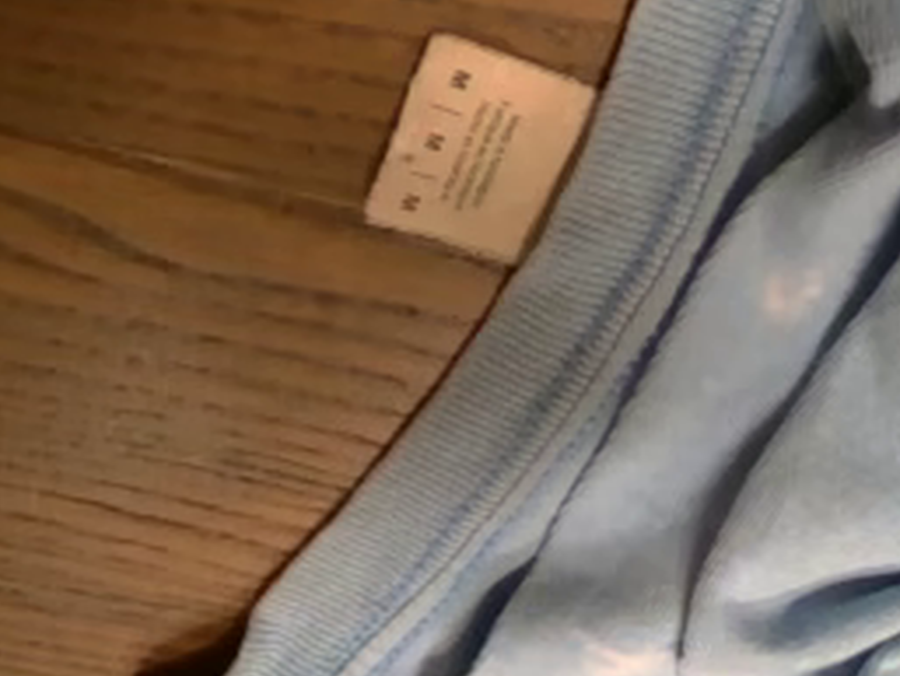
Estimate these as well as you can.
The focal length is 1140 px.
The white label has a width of 2.2 cm.
